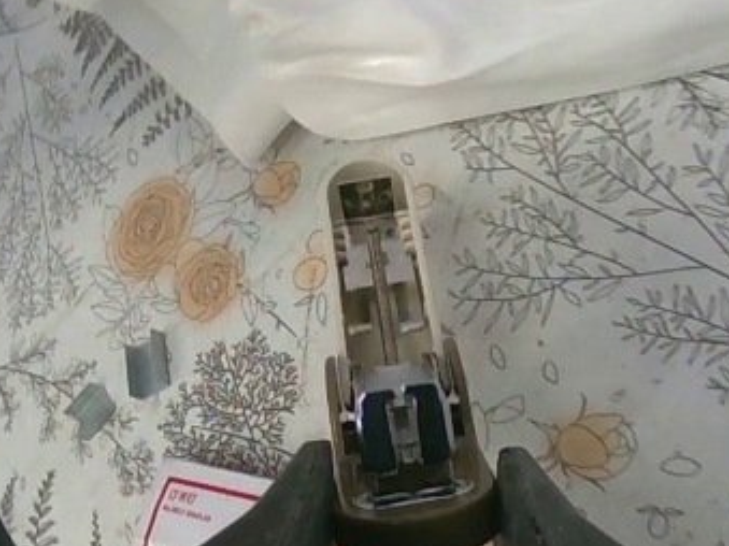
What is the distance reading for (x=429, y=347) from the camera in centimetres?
16.8

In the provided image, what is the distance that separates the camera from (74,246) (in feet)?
1.088

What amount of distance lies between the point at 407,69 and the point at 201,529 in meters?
0.133

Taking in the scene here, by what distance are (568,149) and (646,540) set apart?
104mm

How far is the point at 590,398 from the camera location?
0.197 meters

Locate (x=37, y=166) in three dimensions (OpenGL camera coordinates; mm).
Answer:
(-135, 43, -365)

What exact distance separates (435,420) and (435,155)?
0.127 m

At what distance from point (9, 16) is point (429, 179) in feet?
0.894

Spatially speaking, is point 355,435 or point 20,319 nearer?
point 355,435

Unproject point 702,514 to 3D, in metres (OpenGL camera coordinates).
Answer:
(0.073, -0.052, -0.173)

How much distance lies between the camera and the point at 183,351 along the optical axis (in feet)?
0.914

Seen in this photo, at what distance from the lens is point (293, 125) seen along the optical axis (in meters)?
0.288

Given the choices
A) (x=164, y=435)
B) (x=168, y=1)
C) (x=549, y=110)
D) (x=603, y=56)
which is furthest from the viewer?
(x=168, y=1)

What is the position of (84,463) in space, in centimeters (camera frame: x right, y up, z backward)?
(-9.4, -6.4, -28.5)

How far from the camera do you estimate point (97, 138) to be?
1.140ft

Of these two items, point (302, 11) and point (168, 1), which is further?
point (168, 1)

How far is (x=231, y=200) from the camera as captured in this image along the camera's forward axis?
292 mm

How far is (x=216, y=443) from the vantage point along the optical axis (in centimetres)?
25.6

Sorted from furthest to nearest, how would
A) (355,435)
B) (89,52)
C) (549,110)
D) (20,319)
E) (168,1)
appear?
(89,52), (20,319), (168,1), (549,110), (355,435)

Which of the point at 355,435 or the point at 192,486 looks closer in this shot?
the point at 355,435

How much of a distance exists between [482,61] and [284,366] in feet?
0.341

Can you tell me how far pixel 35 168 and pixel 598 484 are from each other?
0.906ft

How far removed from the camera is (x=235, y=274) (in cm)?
27.8
